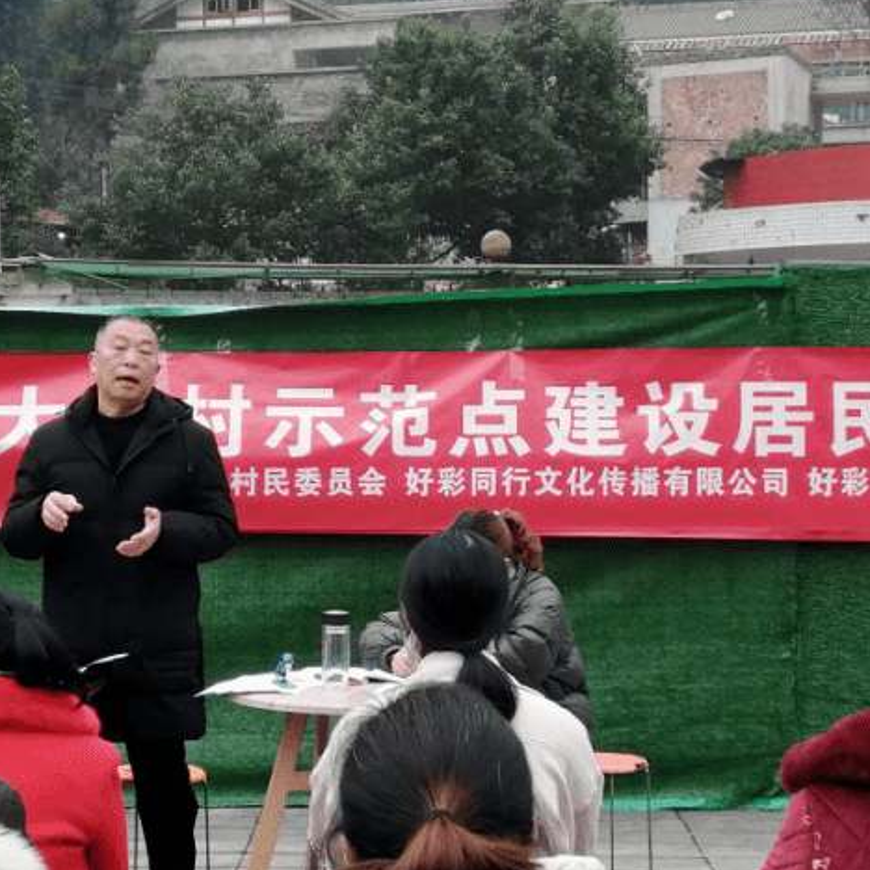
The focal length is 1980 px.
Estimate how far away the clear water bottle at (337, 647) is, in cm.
587.1
